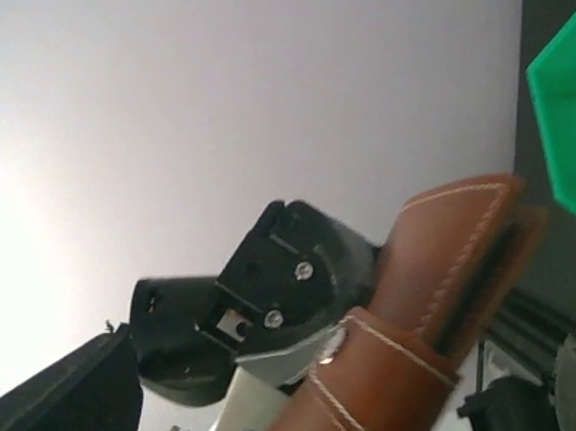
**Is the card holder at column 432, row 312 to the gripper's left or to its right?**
right

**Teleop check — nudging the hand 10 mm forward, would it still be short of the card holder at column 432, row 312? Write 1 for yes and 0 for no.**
1

